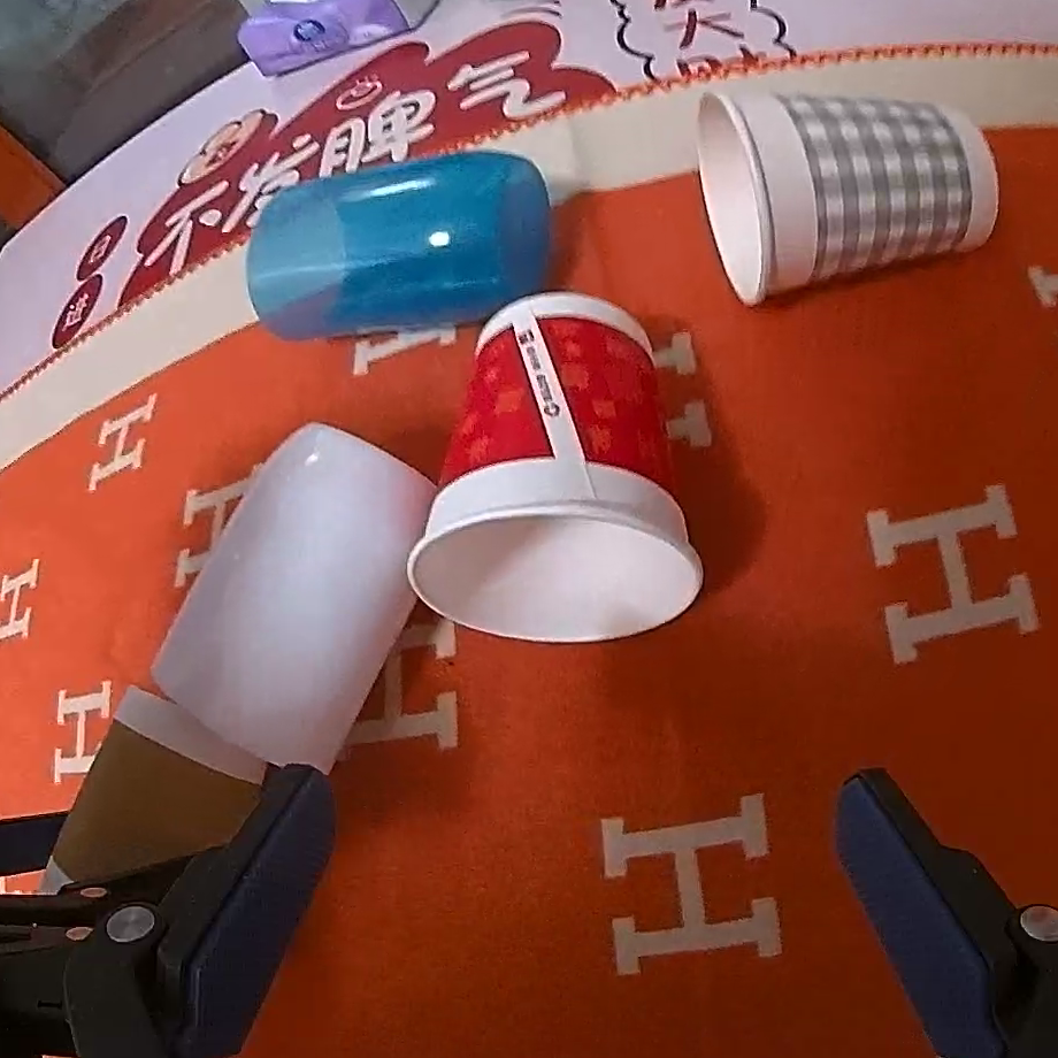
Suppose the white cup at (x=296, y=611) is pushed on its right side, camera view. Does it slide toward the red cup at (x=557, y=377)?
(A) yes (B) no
B
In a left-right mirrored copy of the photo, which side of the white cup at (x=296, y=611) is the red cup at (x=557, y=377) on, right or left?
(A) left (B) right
A
